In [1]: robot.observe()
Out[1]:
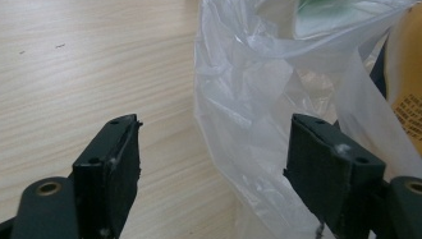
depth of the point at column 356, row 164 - 7.0 centimetres.
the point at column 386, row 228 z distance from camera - 6.7 centimetres.
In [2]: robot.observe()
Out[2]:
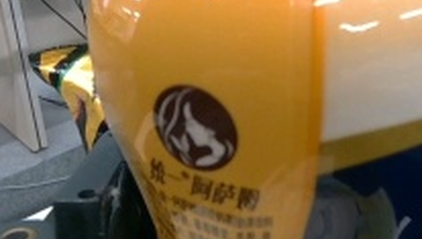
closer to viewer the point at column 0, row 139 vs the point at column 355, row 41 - The point at column 355, row 41.
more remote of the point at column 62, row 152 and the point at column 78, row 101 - The point at column 62, row 152.
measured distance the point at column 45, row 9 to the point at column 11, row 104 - 40.5 centimetres.
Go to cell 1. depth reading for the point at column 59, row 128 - 19.4 centimetres.
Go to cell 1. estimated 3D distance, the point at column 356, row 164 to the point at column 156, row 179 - 13.6 centimetres.
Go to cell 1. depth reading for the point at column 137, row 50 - 26.9 centimetres.
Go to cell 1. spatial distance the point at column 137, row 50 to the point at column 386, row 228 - 24.9 centimetres.
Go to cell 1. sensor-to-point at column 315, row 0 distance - 23.8 centimetres.
